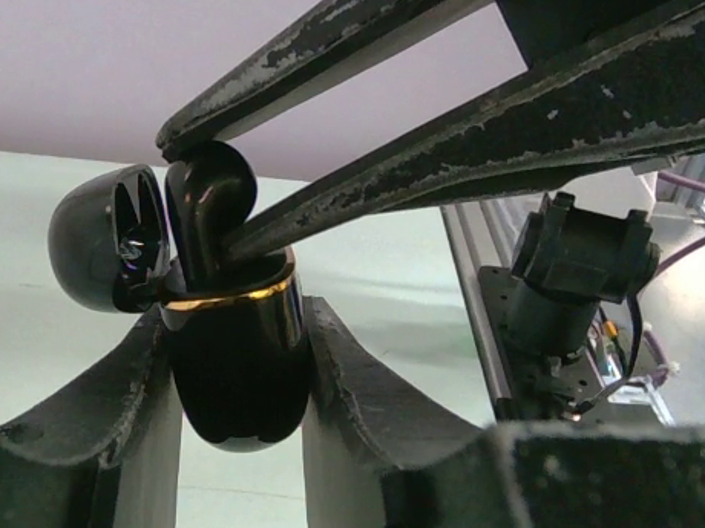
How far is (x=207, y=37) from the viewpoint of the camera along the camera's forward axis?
727 millimetres

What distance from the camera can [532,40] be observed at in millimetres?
133

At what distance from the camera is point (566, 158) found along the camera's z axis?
0.091 metres

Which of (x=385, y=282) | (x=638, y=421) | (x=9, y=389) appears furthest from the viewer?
(x=385, y=282)

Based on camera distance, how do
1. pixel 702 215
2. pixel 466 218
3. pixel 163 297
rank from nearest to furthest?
pixel 163 297, pixel 466 218, pixel 702 215

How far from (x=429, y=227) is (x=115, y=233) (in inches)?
24.98

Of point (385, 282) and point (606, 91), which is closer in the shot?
point (606, 91)

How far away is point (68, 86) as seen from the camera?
750 mm

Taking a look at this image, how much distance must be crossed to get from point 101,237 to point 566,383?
1.603 ft

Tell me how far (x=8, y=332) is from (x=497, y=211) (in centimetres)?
52.5

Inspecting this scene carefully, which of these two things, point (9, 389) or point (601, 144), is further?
point (9, 389)

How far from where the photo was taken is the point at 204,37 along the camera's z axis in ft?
2.384

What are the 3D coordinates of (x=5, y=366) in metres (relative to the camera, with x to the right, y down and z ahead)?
(-0.263, 0.079, 0.472)

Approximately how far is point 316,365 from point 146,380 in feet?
0.101

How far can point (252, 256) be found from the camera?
107 mm

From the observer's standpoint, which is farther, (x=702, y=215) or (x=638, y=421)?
(x=702, y=215)

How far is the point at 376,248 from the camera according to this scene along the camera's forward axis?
67.8cm

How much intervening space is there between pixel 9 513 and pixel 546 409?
52.6 centimetres

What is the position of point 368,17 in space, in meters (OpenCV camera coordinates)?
(0.002, -0.034, 0.091)

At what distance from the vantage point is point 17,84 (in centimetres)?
74.5

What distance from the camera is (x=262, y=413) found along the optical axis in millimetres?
82

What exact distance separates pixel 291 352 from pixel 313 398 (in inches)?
1.07

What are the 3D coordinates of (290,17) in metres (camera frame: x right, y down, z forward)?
(-0.069, -0.275, 0.719)
